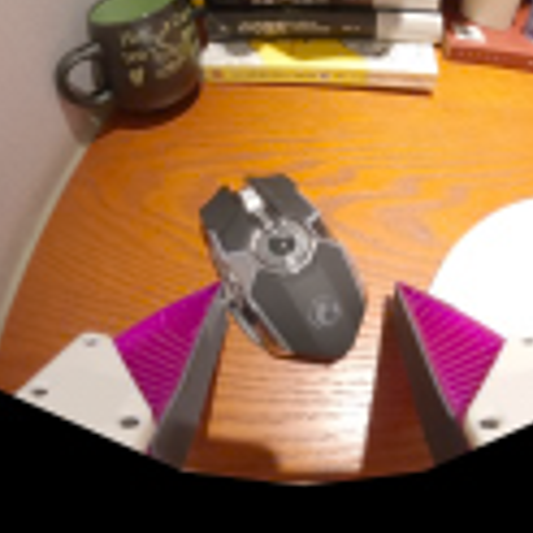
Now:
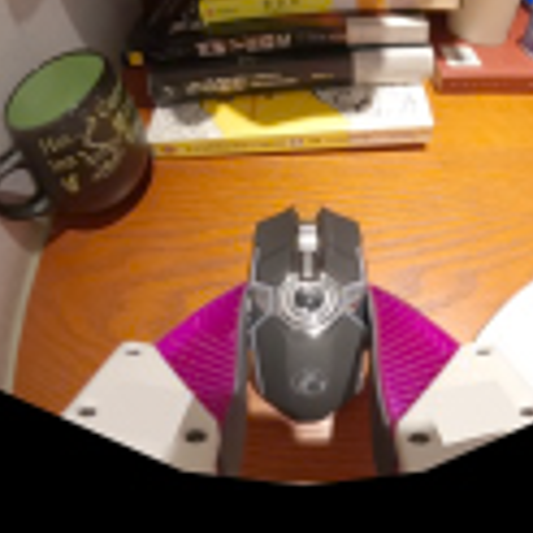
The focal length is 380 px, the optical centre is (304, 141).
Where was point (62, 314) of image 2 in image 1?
[100, 191]
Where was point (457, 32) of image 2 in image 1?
[467, 15]
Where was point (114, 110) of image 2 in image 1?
[184, 23]
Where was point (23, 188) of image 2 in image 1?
[86, 86]
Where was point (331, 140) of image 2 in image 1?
[353, 78]
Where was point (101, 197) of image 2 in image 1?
[157, 97]
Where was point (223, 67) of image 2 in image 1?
[270, 13]
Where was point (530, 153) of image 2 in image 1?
[522, 112]
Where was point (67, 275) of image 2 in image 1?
[110, 162]
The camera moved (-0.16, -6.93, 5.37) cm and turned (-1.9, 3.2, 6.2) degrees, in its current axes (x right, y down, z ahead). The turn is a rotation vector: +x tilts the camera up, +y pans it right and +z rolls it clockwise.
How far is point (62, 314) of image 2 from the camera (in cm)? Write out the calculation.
Match in image 1: (100, 191)
Lens distortion: too large to triangulate
Depth ≈ 19.7 cm
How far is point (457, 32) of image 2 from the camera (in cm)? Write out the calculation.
Match in image 1: (467, 15)
Lens distortion: too large to triangulate
Depth ≈ 34.5 cm
